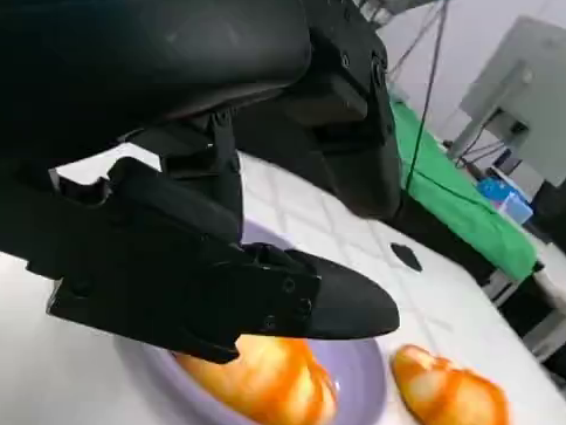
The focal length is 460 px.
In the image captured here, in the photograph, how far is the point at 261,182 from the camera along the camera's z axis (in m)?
0.561

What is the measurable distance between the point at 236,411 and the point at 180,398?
0.032 m

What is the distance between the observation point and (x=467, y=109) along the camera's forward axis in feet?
4.588

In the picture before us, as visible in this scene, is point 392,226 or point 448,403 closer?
point 448,403

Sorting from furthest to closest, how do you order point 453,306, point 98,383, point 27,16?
point 453,306, point 98,383, point 27,16

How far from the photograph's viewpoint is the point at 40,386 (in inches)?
8.45

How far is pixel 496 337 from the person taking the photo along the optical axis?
1.980ft

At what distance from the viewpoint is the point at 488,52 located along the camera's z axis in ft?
5.652

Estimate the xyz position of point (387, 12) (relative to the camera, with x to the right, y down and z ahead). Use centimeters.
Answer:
(23.5, -45.1, 100.3)

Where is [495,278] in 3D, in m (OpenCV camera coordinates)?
(0.382, 0.119, 0.806)

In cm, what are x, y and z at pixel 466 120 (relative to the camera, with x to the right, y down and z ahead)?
(76.8, -39.0, 187.0)

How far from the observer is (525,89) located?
1.171 m

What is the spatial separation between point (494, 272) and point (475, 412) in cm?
51.1

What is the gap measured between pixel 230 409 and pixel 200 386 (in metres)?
0.020

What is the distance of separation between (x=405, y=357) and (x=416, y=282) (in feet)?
0.754

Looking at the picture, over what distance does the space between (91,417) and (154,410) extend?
31mm

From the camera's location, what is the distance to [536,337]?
3.426 feet

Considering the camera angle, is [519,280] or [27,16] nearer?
[27,16]

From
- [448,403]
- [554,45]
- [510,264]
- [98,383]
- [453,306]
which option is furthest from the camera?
[554,45]

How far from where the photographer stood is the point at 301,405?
10.06 inches

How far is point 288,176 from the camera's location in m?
0.635

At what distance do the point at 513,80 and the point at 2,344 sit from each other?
4.104 feet

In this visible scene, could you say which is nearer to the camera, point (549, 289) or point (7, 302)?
point (7, 302)
